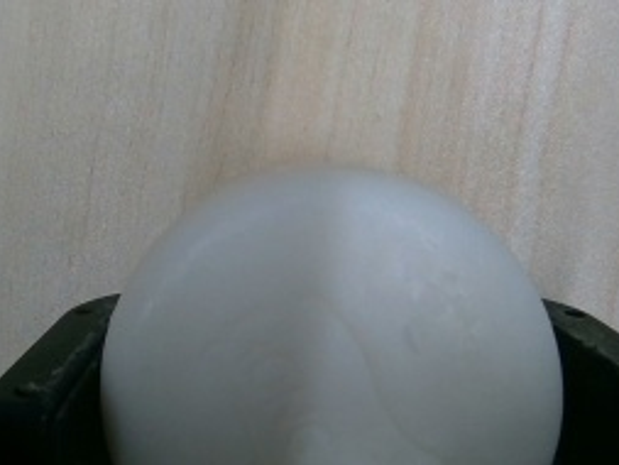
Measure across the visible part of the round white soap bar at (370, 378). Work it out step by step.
True size ≈ 6.2 cm
Endpoints: (103, 378), (559, 378)
Size in pixels = 559 − 103 = 456 px
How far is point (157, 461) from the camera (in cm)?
7.0
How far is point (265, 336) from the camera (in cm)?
6.5
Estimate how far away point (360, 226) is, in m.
0.066
